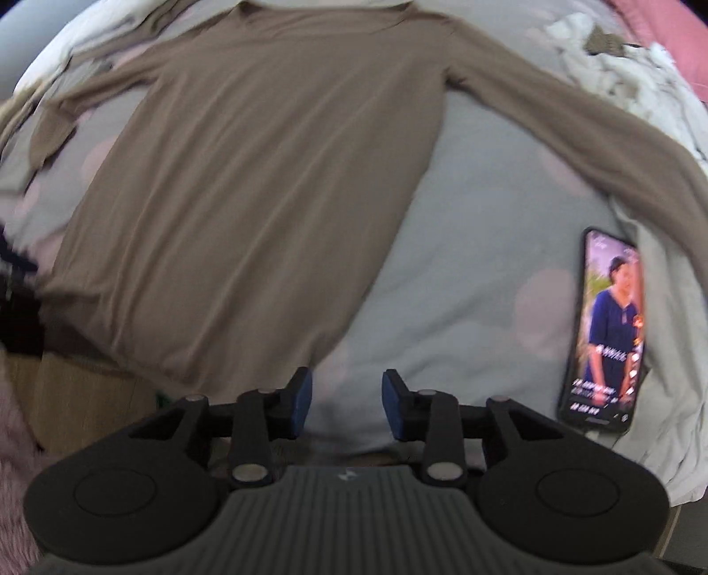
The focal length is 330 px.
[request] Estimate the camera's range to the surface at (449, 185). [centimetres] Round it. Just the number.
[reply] 24
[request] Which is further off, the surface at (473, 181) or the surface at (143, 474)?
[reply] surface at (473, 181)
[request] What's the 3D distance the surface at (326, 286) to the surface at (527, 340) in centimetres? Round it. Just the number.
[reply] 14
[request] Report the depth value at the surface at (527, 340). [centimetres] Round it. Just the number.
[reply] 21
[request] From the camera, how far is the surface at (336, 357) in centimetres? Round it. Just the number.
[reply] 21
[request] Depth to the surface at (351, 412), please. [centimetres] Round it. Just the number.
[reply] 20
